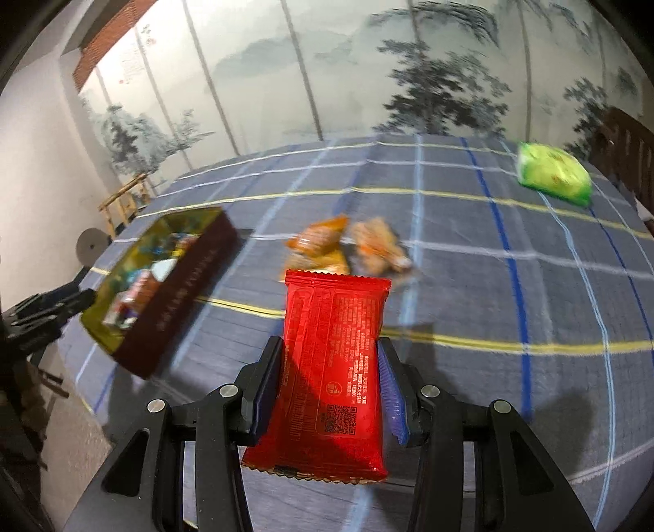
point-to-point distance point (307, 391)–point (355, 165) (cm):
41.0
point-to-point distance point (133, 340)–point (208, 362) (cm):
8.5
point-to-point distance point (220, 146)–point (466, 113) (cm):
127.1
